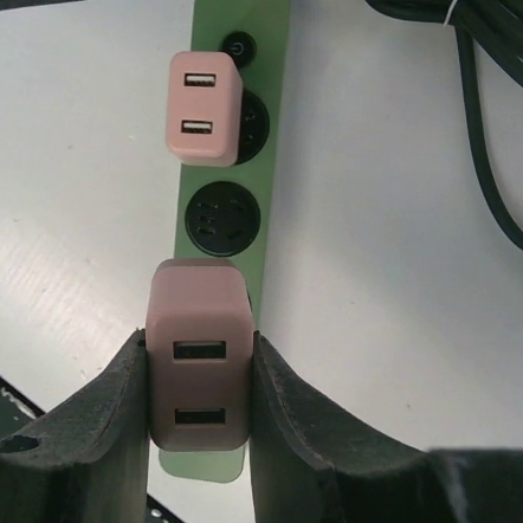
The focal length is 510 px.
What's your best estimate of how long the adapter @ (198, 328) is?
50 millimeters
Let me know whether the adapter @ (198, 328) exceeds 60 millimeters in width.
no
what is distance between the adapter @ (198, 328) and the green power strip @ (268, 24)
177 millimeters
